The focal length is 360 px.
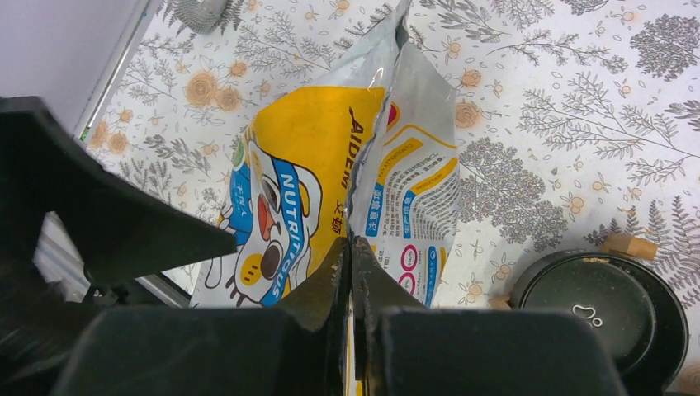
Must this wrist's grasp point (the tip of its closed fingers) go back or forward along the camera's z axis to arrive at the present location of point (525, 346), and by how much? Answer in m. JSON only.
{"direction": "back", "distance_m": 0.118}

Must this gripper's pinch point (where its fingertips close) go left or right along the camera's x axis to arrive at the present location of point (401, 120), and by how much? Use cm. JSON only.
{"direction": "right", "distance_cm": 2.6}

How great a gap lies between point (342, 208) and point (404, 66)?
0.253 feet

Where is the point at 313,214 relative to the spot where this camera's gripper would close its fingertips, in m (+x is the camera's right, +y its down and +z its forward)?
(-0.021, -0.011, 0.048)

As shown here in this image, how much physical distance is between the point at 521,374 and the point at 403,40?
168 millimetres

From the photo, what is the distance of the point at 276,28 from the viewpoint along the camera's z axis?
42.9 cm

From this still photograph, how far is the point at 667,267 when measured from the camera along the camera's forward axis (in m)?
0.332

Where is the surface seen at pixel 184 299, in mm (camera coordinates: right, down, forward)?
(-210, 120, 441)

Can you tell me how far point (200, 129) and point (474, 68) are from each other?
33.2 centimetres

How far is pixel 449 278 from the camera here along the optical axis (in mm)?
375

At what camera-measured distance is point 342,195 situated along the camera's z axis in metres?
0.184

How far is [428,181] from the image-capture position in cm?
22.0

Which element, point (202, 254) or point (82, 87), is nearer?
point (202, 254)

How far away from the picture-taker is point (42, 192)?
159mm

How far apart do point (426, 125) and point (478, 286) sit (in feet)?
0.755

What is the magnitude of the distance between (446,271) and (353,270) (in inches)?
11.39

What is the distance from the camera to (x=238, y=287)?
0.820 feet

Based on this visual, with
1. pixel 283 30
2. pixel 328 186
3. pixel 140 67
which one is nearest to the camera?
pixel 328 186

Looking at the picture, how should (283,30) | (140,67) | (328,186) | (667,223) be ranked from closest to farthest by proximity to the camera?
(328,186) → (667,223) → (283,30) → (140,67)

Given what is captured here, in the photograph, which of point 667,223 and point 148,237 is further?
point 667,223

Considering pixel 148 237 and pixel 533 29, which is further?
pixel 533 29

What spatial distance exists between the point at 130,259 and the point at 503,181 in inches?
13.00

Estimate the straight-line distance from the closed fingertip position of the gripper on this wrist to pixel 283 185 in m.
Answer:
0.077

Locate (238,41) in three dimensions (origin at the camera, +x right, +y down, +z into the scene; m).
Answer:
(-0.143, -0.199, 0.440)

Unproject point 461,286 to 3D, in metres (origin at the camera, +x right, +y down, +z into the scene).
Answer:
(0.113, 0.088, 0.373)

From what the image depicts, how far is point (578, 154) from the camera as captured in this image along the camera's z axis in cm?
35.2

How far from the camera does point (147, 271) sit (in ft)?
0.659
